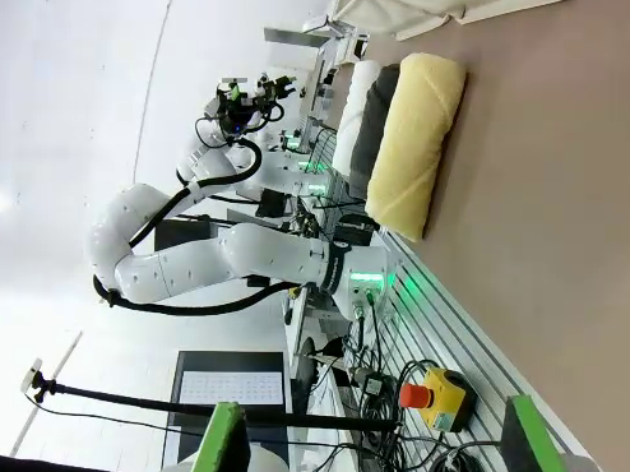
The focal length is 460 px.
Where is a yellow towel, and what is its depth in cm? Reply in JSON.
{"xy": [432, 81], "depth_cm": 49.2}
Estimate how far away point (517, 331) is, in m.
0.37
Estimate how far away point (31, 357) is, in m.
2.99
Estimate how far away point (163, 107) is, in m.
4.14
